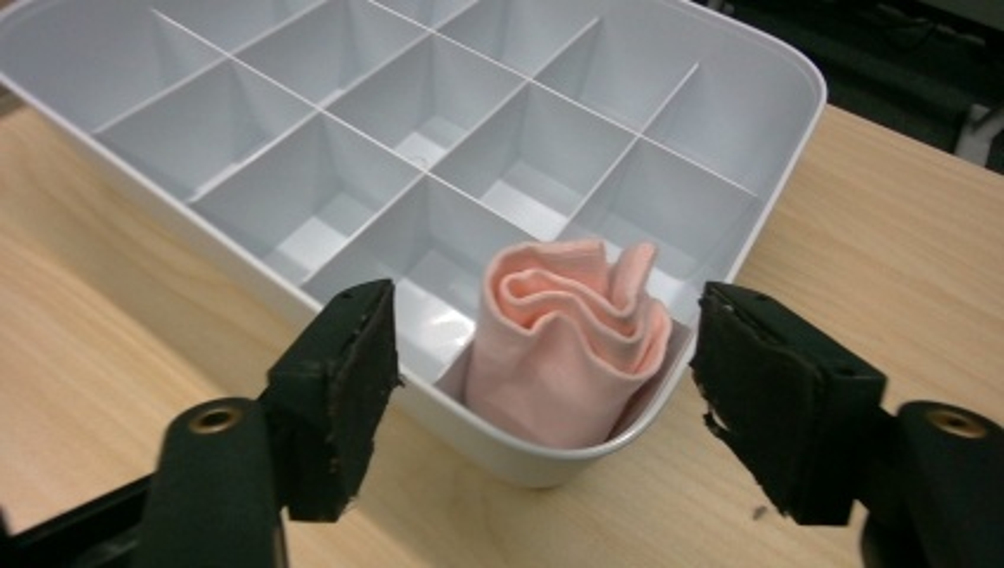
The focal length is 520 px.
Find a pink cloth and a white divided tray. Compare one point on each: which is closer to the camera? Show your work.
Pink cloth: at (574, 325), depth: about 15.4 cm
White divided tray: at (356, 140), depth: about 23.2 cm
Compare the depths: 15.4 < 23.2
Answer: pink cloth
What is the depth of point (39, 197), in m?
0.266
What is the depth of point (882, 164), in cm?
32.6
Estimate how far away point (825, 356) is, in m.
0.069
